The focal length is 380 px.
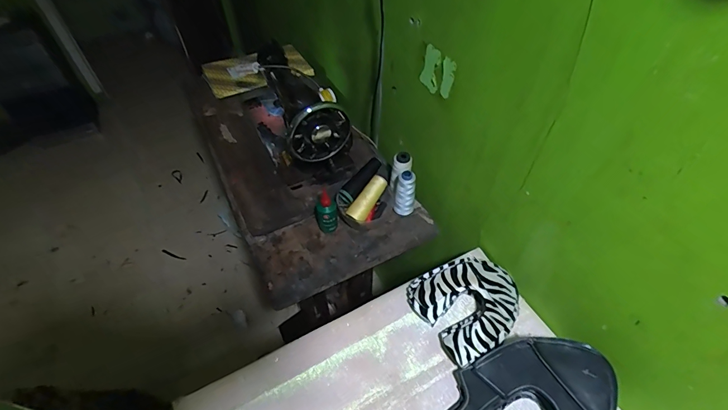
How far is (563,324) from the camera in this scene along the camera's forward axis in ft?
2.12

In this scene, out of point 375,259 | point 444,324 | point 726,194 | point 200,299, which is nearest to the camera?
point 726,194

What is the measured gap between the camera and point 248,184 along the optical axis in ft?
3.04

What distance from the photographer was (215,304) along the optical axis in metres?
1.57

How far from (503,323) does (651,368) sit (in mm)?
199

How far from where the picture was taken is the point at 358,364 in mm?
640

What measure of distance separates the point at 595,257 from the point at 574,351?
147 mm

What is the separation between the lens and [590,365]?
54.6 cm

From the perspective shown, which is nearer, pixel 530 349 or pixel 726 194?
pixel 726 194

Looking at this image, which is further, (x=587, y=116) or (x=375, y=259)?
(x=375, y=259)

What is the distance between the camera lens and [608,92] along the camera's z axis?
17.14 inches

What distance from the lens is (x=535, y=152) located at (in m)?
0.57

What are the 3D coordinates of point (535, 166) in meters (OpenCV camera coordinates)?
(0.263, -0.060, 0.577)

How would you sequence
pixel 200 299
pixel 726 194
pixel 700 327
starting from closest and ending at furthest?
pixel 726 194, pixel 700 327, pixel 200 299

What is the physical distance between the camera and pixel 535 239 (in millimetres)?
640

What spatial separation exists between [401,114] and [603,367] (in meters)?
0.64

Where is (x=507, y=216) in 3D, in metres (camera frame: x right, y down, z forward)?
(0.262, 0.021, 0.686)

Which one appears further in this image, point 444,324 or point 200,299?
point 200,299

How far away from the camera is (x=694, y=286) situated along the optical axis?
1.402 ft

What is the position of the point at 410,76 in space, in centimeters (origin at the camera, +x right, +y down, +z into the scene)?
(10.2, -28.5, 83.2)

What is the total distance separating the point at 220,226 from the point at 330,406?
1.38 metres

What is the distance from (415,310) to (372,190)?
0.27 metres

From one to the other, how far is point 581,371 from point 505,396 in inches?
4.52
